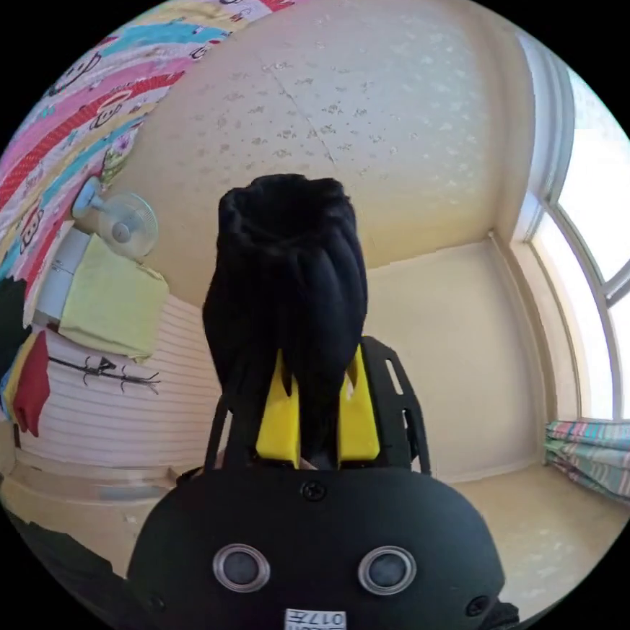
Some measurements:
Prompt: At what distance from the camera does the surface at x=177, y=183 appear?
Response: I'd say 127.0 cm.

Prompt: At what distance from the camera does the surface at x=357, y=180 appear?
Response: I'd say 143.8 cm.

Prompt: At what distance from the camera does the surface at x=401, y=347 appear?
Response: I'd say 199.4 cm.

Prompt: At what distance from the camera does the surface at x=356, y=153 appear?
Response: I'd say 123.2 cm.

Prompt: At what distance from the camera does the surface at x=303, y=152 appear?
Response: I'd say 122.6 cm.

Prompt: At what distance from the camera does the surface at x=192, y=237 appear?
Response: I'd say 180.0 cm.

